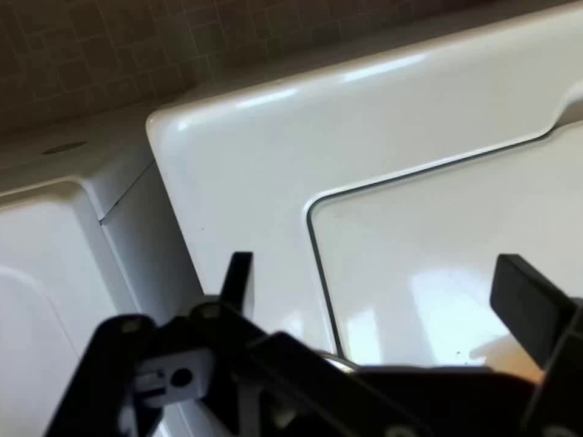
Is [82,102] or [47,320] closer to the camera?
[47,320]

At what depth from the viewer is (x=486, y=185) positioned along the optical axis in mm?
308

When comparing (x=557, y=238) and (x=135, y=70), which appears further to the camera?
(x=135, y=70)

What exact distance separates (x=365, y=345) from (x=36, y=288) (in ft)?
0.786

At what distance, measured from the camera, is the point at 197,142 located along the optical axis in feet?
0.915

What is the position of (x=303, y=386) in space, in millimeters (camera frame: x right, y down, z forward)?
(2, 31, 82)

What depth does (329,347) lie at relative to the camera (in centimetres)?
34.5

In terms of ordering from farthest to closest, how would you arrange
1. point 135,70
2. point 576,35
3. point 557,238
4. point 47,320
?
point 135,70
point 557,238
point 47,320
point 576,35

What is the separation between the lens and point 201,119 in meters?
0.274

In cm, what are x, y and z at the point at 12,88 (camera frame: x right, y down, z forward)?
(-43.4, -20.2, 69.0)

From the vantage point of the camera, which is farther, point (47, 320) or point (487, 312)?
point (487, 312)

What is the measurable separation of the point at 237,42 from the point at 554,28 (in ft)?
1.678

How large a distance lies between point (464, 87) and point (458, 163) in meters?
0.050

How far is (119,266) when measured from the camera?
31.7 cm

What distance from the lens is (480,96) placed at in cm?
28.6

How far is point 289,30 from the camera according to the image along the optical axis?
0.696 metres

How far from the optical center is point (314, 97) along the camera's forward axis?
27.6 cm

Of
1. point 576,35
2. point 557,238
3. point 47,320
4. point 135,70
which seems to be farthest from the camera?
point 135,70

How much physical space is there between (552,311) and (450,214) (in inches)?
7.62

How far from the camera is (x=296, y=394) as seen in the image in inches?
3.15

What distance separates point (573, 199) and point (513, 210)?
0.045 metres

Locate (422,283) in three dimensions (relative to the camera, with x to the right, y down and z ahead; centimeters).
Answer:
(9.7, 4.8, 33.1)

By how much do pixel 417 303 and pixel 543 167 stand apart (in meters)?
0.130
